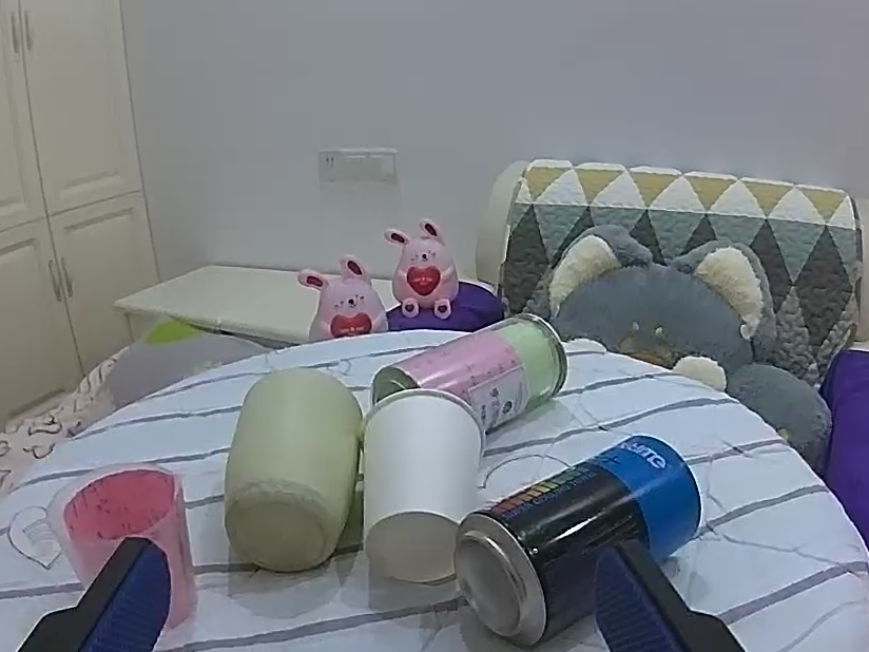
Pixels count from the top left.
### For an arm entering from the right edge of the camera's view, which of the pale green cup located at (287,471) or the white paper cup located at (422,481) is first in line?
The white paper cup.

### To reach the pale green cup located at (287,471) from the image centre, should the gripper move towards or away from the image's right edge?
Away from.

